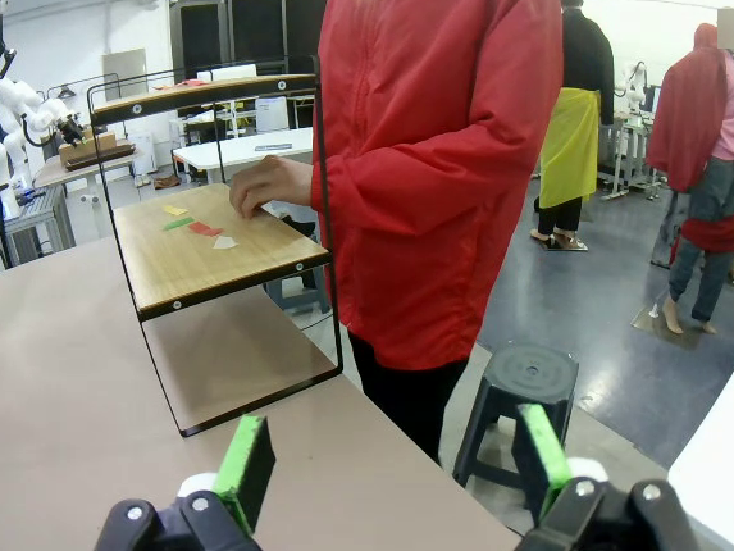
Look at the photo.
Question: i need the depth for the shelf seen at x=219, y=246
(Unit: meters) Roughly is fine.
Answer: It's 0.51 m away.

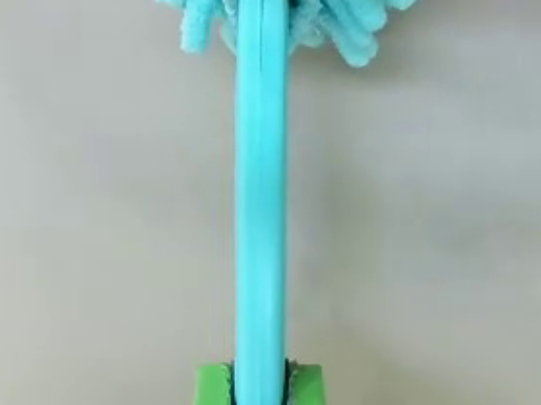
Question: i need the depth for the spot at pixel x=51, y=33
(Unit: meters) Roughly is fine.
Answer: It's 0.26 m away.

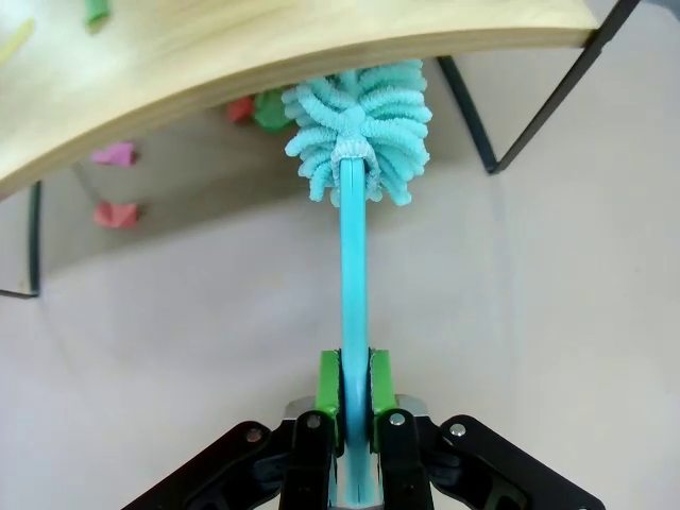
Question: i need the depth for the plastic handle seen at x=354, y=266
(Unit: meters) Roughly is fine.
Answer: It's 0.13 m away.

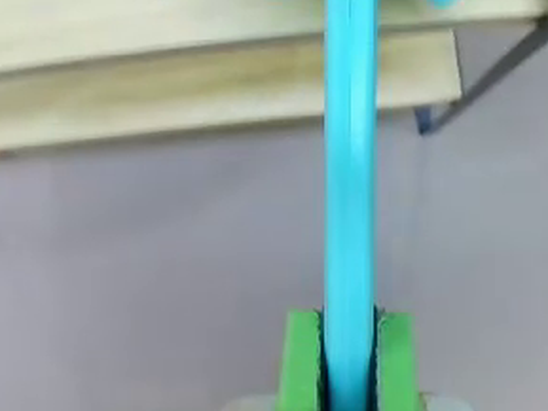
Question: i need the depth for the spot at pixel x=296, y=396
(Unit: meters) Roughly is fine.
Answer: It's 0.12 m away.

